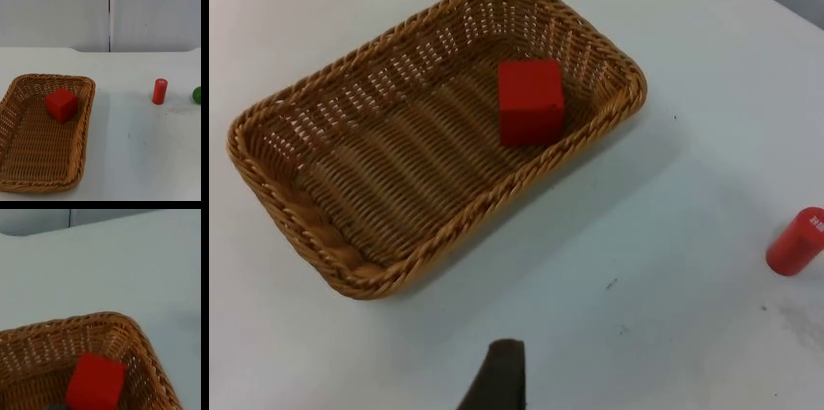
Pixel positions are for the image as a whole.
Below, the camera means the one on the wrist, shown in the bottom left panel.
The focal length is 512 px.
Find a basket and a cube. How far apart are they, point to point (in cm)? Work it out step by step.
Basket: at (54, 326), depth ≈ 53.4 cm
Cube: at (96, 387), depth ≈ 48.2 cm
Difference across the image ≈ 6.9 cm
Depth difference = 53.4 − 48.2 = 5.2 cm
Total distance = √(difference across the image² + depth difference²) = √(6.9² + 5.2²) = 8.6 cm
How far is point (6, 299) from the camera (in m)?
0.645
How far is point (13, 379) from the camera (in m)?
0.544
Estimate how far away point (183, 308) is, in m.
0.654
